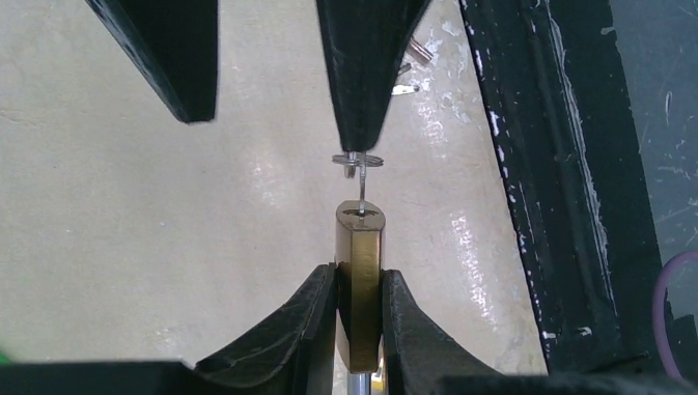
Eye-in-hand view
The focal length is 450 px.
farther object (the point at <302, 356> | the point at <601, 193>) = point at <601, 193>
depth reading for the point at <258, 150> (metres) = 0.311
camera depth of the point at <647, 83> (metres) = 0.325
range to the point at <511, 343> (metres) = 0.330
